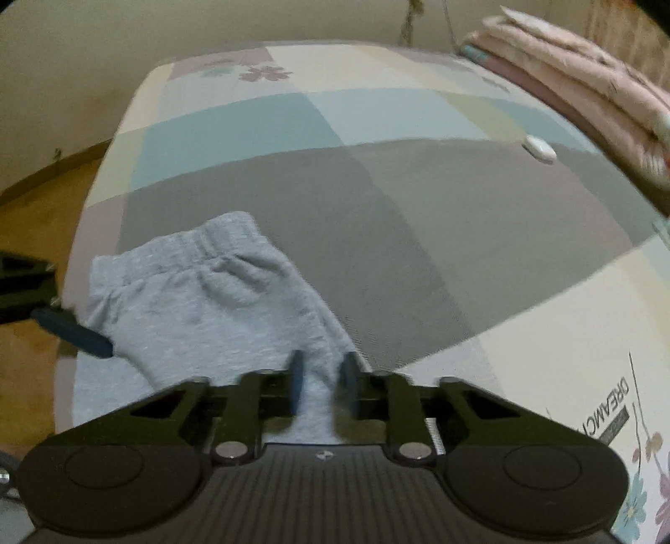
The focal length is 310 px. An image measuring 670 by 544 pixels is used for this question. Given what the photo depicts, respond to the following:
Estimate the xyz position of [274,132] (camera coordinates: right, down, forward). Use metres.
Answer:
(-0.058, -0.177, 0.322)

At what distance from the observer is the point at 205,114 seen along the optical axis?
35.8 centimetres

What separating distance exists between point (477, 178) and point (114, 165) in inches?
16.58

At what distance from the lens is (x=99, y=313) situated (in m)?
0.150

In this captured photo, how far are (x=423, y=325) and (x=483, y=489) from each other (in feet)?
0.492

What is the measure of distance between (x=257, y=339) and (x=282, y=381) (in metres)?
0.057

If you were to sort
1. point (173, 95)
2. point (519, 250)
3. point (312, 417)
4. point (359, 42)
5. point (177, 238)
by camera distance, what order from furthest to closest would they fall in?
point (359, 42), point (173, 95), point (519, 250), point (177, 238), point (312, 417)

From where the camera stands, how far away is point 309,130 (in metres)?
0.327

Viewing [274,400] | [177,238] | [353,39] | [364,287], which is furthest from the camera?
[353,39]

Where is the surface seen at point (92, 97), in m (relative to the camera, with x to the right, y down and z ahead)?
(-1.052, -0.859, 0.898)

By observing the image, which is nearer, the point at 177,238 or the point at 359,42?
the point at 177,238

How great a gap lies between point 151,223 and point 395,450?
256 millimetres

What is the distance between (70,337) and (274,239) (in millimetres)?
159

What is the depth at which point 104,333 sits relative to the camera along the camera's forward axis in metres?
0.155

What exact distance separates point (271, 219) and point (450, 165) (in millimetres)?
209

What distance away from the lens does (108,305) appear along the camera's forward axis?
0.150 metres

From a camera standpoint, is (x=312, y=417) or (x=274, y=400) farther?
(x=312, y=417)

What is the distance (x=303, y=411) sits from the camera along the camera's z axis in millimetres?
138

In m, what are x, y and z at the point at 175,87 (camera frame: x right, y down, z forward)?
(-0.285, -0.379, 0.447)

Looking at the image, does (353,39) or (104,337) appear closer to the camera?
(104,337)

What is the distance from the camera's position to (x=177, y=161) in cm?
28.7

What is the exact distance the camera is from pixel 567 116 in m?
0.557

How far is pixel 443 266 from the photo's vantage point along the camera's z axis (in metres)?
0.216
